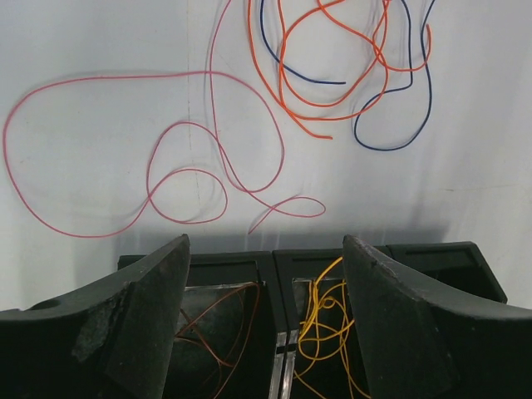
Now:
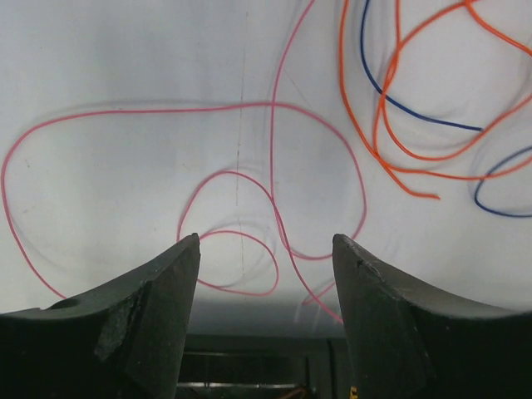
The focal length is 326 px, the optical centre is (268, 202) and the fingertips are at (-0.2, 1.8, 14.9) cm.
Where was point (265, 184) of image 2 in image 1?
[210, 130]
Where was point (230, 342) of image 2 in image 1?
[196, 257]
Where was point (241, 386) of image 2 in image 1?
[208, 288]
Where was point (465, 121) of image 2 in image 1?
[338, 82]
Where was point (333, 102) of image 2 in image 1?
[250, 70]
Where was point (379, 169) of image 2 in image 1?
[287, 117]
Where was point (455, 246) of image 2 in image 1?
[350, 176]
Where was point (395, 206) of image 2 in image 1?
[303, 146]
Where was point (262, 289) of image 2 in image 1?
[215, 215]
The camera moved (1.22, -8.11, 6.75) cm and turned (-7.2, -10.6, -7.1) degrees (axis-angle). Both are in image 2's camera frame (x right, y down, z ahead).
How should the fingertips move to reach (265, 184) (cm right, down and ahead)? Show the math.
Match in image 1: (210, 130)
Lens distortion: small
Without the rotation = (210, 130) rotated by (7.2, 10.6, 7.1) degrees = (282, 84)
Shift in y = 84 − 184 = -100 px
Pixels from centre = 84 − 202 = -118 px
Depth = (focal length × move down − pixels from centre × move ahead) ÷ shift = (326 × (-8.11) − (-118) × 6.75) ÷ (-100) = (-2643.86 − (-796.5)) ÷ (-100) = -1847.36 ÷ (-100) = 18.5 cm
Right of the camera = (x − centre x) × depth ÷ focal length = (265 − 268) × 18.5 ÷ 326 = -0.2 cm
Down from the camera = (y − centre y) × depth ÷ focal length = (184 − 202) × 18.5 ÷ 326 = -1.0 cm
From the fingertips = (right, down, depth) − fingertips = (-0.2, -1.0, 18.5) − (-0.2, 1.8, 14.9) = (0.0, -2.8, 3.6) cm
Between the fingers? no
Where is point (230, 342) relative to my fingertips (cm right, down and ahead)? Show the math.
Match in image 1: (196, 257)
Lens distortion: small
Without the rotation = (196, 257) rotated by (7.2, 10.6, 7.1) degrees = (254, 209)
Shift in y = 209 − 342 = -133 px
Pixels from centre = 209 − 202 = 7 px
Depth = (focal length × move down − pixels from centre × move ahead) ÷ shift = (326 × (-8.11) − 7 × 6.75) ÷ (-133) = (-2643.86 − 47.25) ÷ (-133) = -2691.11 ÷ (-133) = 20.2 cm
Right of the camera = (x − centre x) × depth ÷ focal length = (230 − 268) × 20.2 ÷ 326 = -2.4 cm
Down from the camera = (y − centre y) × depth ÷ focal length = (342 − 202) × 20.2 ÷ 326 = 8.7 cm
From the fingertips = (right, down, depth) − fingertips = (-2.4, 8.7, 20.2) − (-0.2, 1.8, 14.9) = (-2.2, 6.9, 5.3) cm
Between the fingers? no
